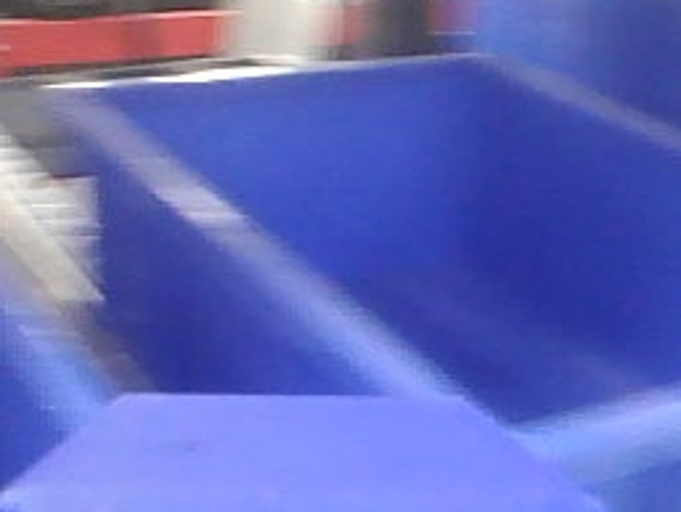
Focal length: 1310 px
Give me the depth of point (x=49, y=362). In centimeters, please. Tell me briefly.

Measured from the camera, point (x=49, y=362) is 48.4 centimeters away.

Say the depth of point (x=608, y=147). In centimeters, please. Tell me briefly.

The camera sees point (x=608, y=147) at a depth of 88.7 centimeters.

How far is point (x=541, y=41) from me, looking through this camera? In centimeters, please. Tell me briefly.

The depth of point (x=541, y=41) is 125.2 centimeters.

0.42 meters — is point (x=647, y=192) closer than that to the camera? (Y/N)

N

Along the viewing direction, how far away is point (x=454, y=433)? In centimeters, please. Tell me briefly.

The distance between the lens and point (x=454, y=433) is 10.9 centimeters.

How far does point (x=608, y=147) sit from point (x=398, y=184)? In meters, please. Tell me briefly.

distance from point (x=398, y=184) to point (x=608, y=147) is roughly 0.173 meters

